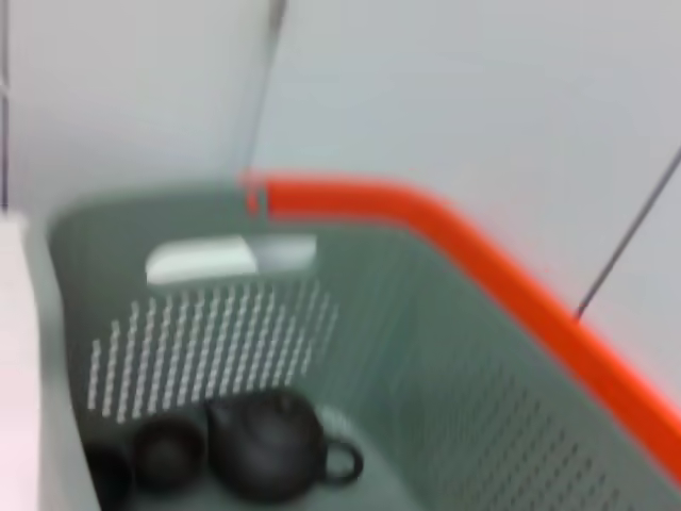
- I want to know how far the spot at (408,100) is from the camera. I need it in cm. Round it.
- ~52 cm.
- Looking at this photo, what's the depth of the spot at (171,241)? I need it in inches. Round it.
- ~14 in.
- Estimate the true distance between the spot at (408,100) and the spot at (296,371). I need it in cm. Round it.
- ~23 cm.
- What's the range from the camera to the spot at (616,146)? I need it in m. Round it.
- ~0.38 m.
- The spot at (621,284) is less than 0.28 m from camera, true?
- No.
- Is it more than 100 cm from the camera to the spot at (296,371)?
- No.
